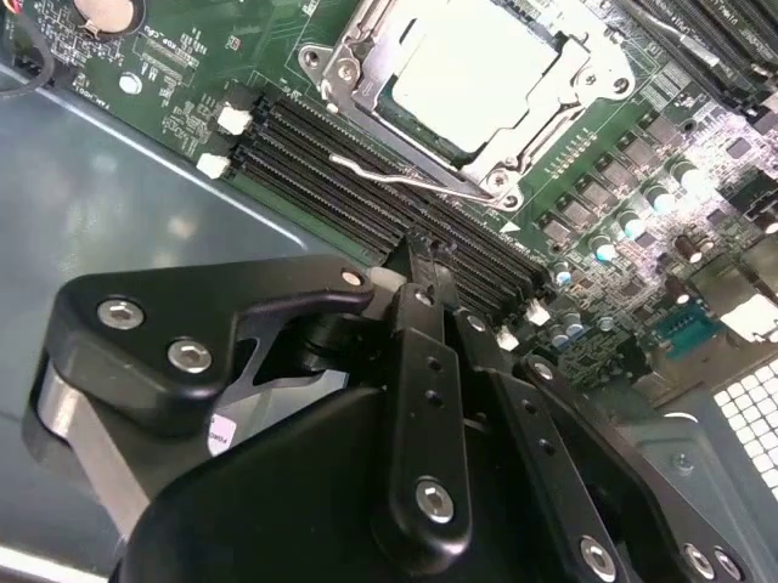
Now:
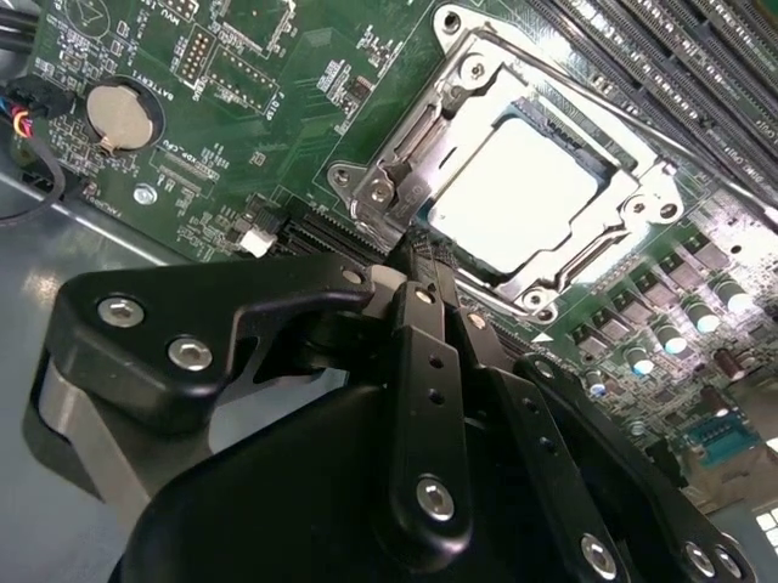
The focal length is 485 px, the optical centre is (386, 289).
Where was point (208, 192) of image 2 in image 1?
[189, 80]
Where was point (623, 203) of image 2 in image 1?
[575, 75]
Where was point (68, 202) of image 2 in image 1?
[57, 89]
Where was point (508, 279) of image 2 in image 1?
[472, 160]
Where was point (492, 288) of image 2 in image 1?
[457, 171]
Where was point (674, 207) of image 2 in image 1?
[626, 81]
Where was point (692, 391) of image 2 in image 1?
[657, 283]
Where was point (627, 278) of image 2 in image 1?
[587, 161]
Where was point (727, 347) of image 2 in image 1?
[687, 234]
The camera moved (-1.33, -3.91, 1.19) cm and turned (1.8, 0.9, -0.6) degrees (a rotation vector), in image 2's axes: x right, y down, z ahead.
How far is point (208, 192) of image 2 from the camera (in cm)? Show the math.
In image 1: (189, 80)
Lens distortion: small
Without the rotation = (189, 80) rotated by (-1.8, -0.9, 0.6) degrees = (185, 94)
Disparity in y = 94 - 192 = -98 px
Pixels from centre = 94 - 289 = -195 px
Depth = (focal length * move down - pixels from centre * move ahead) / disparity = (485 * (-3.91) - (-195) * 1.19) / (-98) = (-1896.35 - (-232.05)) / (-98) = -1664.3 / (-98) = 17.0 cm
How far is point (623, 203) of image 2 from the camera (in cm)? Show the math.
In image 1: (575, 75)
Lens distortion: small
Without the rotation = (575, 75) rotated by (-1.8, -0.9, 0.6) degrees = (566, 96)
Disparity in y = 96 - 203 = -107 px
Pixels from centre = 96 - 289 = -193 px
Depth = (focal length * move down - pixels from centre * move ahead) / disparity = (485 * (-3.91) - (-193) * 1.19) / (-107) = (-1896.35 - (-229.67)) / (-107) = -1666.68 / (-107) = 15.6 cm
